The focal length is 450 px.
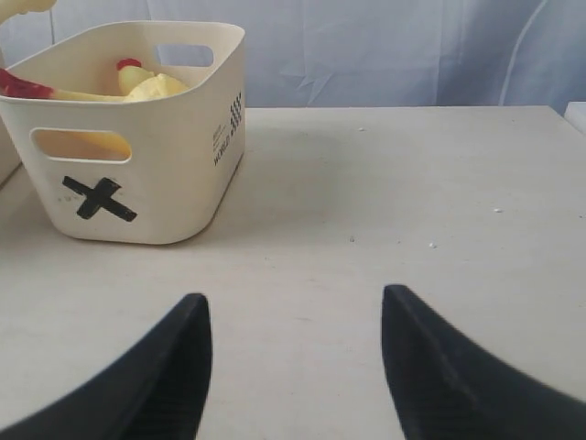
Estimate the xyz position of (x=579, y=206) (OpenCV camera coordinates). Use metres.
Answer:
(0.282, 0.005, 0.448)

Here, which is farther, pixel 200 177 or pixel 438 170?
pixel 438 170

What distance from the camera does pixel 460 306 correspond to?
0.345 m

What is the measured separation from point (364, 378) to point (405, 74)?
561 mm

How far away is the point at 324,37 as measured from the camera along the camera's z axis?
0.718 m

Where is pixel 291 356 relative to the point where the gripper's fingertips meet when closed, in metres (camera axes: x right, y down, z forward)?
(-0.002, 0.072, 0.190)

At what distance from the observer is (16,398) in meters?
0.286

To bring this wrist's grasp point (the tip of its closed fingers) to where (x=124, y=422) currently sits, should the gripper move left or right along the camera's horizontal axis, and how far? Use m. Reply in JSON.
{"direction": "left", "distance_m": 0.025}

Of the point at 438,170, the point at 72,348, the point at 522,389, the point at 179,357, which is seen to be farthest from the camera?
the point at 438,170

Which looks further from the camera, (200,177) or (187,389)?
(200,177)

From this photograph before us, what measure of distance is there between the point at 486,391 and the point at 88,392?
0.208ft

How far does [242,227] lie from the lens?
1.410ft

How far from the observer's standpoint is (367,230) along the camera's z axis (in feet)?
1.389

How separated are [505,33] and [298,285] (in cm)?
54.8

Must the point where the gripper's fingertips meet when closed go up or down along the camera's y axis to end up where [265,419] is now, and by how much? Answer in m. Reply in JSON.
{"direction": "down", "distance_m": 0.097}

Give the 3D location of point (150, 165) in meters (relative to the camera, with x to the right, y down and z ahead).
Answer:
(-0.111, -0.028, 0.354)

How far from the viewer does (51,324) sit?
0.335m

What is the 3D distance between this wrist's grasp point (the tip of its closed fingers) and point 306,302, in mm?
235

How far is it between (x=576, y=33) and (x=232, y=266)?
62.6 cm

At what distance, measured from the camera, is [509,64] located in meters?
0.706

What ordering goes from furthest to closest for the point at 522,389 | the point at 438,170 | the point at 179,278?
1. the point at 438,170
2. the point at 179,278
3. the point at 522,389

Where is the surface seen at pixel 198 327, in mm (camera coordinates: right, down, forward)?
(-22, 29, 105)

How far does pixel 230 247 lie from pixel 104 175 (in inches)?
4.75

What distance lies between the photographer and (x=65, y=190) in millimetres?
382

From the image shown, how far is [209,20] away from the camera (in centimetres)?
72.8

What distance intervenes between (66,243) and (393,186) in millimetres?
327

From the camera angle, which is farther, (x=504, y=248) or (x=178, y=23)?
(x=178, y=23)
